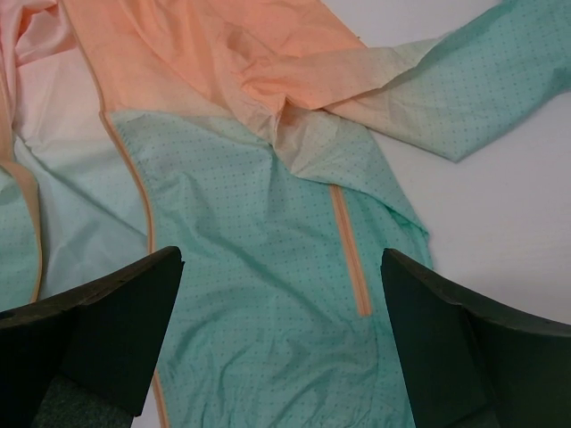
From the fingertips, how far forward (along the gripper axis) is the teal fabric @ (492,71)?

22.8 cm

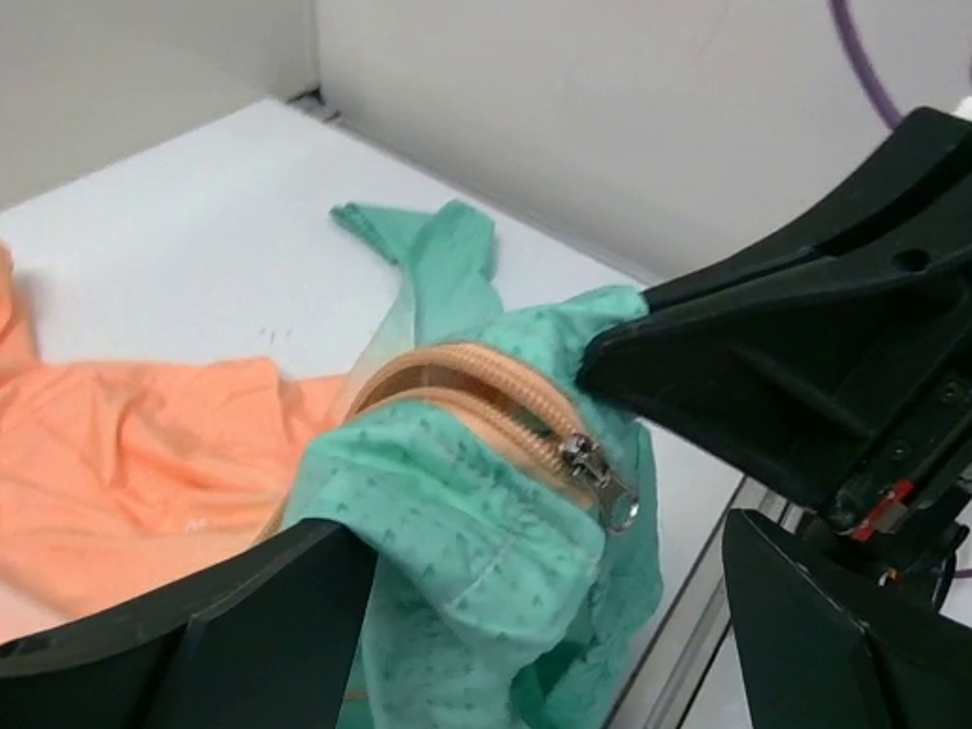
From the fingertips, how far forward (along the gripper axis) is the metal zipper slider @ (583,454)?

1.4 cm

